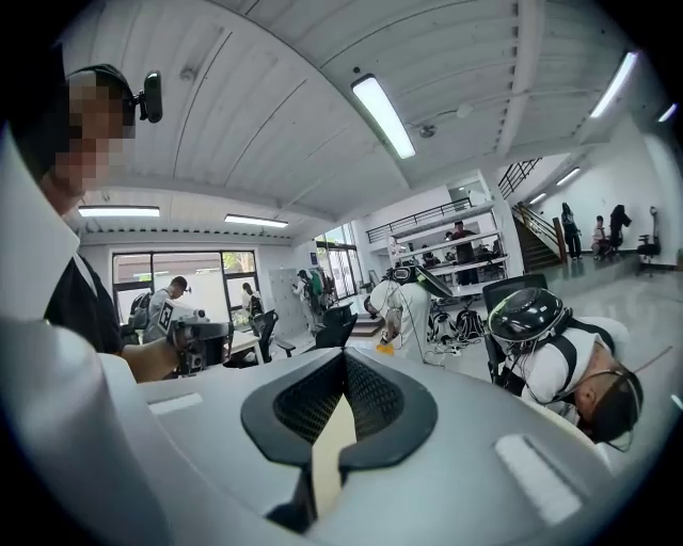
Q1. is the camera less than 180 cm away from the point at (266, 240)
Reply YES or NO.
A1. NO

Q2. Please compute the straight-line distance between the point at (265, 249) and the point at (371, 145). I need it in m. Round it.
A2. About 3.66 m.

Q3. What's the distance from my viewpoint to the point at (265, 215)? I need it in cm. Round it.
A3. Estimated at 313 cm.

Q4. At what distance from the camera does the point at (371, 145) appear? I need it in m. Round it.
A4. Approximately 1.80 m.

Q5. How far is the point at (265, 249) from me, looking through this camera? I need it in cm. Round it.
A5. Depth: 421 cm.

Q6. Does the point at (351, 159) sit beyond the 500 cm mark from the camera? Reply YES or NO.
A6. NO

